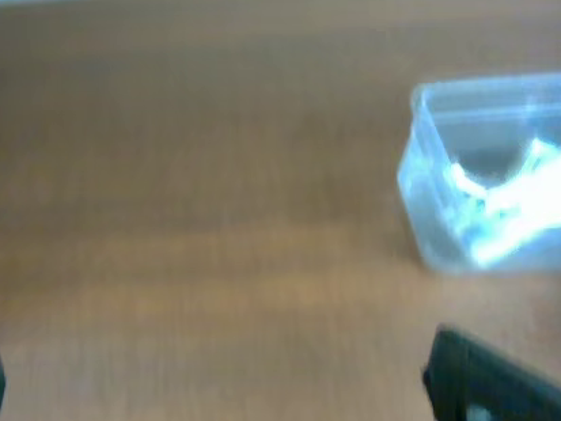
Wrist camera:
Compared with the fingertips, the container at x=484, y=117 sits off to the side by 22.4 centimeters right.
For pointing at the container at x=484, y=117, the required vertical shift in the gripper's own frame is down.
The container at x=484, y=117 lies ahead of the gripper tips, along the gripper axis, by 29.1 centimeters.
